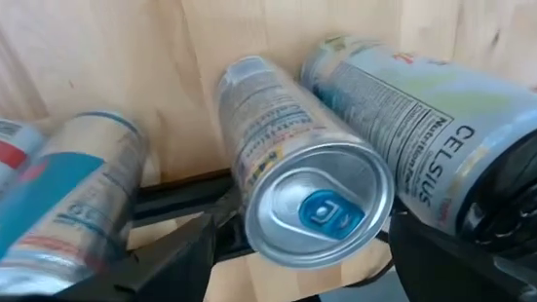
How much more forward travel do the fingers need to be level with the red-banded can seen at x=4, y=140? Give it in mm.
approximately 67 millimeters
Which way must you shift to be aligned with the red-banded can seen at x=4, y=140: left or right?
left
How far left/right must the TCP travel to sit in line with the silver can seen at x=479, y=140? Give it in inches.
right by 2.0 inches
